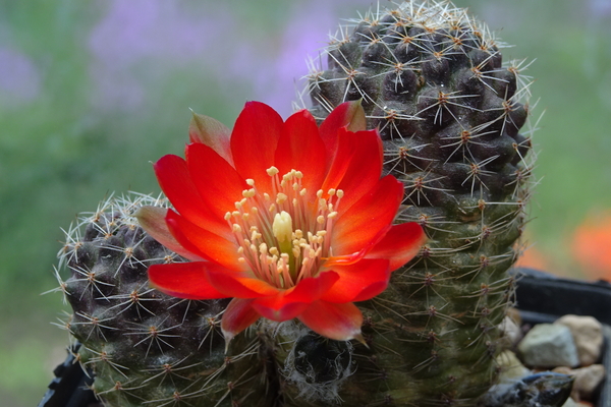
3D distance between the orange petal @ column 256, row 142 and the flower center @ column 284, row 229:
12 millimetres.
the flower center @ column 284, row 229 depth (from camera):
116 millimetres.
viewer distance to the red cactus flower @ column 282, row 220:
116 millimetres.
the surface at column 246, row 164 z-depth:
119 millimetres.
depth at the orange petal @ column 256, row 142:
119 millimetres.
